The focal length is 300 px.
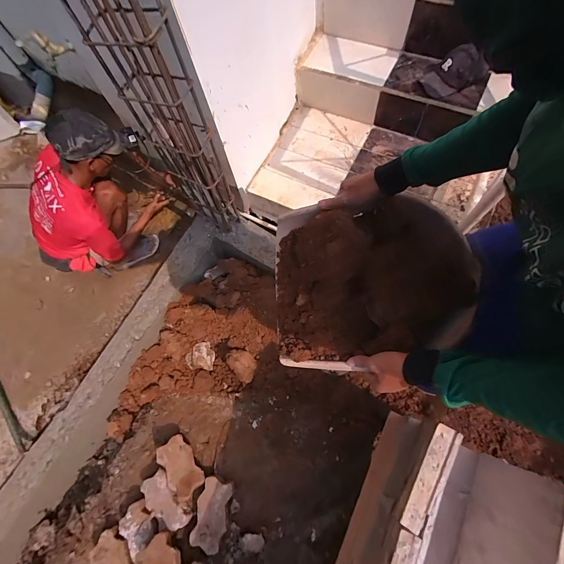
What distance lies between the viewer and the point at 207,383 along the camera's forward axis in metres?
1.34

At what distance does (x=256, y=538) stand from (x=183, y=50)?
5.159 feet

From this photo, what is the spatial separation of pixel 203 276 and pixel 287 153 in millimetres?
761

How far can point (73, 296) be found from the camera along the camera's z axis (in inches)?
62.62

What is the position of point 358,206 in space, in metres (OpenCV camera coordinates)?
(0.154, -0.152, 0.592)

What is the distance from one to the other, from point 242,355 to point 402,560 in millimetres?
872

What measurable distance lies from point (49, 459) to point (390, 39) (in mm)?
2400

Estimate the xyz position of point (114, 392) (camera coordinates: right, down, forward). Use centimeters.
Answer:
(-79.6, 52.6, 140.5)

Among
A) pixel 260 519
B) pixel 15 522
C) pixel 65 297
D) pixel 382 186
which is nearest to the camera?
pixel 382 186

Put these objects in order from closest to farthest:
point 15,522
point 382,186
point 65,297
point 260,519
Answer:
point 382,186, point 260,519, point 15,522, point 65,297

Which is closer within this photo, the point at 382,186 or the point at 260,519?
the point at 382,186

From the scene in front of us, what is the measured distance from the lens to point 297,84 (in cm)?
146.7

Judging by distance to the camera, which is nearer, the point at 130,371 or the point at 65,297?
the point at 130,371

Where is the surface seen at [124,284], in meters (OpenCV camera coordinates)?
(-0.837, 0.014, 1.566)

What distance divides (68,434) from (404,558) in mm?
1337

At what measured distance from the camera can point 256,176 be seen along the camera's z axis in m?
1.45

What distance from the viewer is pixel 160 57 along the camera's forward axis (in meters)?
0.81

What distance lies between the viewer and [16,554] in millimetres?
1274

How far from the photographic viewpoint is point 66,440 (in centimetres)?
128.4

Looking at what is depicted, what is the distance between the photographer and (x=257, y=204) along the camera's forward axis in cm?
152.3

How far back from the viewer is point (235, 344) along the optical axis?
139.0 cm

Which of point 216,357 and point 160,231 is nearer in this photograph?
point 216,357

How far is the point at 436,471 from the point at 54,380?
1606 millimetres
